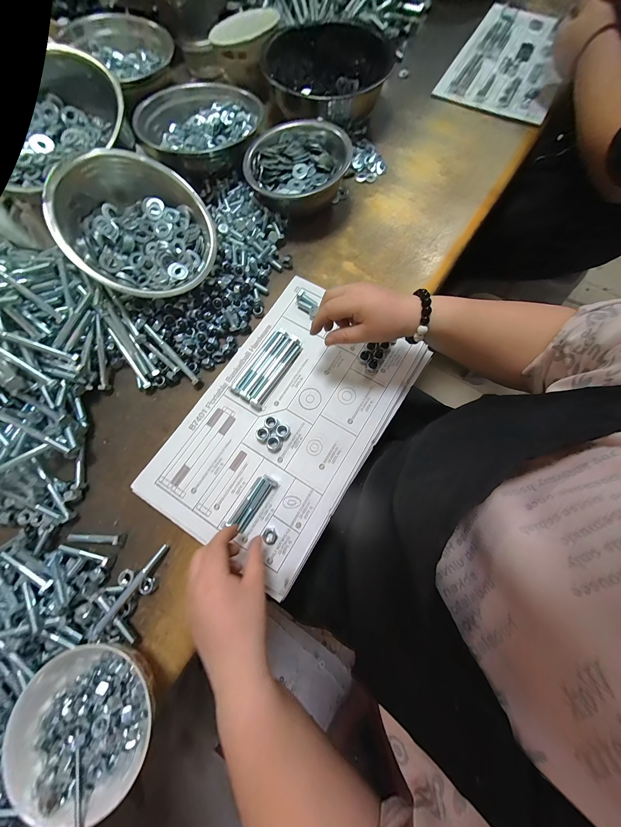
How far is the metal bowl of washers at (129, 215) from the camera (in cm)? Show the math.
Opposite edges: (45, 223), (214, 224)
Physical size: about 23.8 cm
Size in the image = sqrt((214 - 45)^2 + (224 - 223)^2) = 169 px
Focal length: about 270 px
Distance = focal length * physical size / size in the image = 270 * 23.8 / 169 = 38.0 cm
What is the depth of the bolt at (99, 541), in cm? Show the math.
Opposite edges: (65, 539), (125, 540)
Physical size: about 7.5 cm
Size in the image = sqrt((125 - 65)^2 + (540 - 539)^2) = 60 px
Distance = focal length * physical size / size in the image = 270 * 7.5 / 60 = 33.8 cm
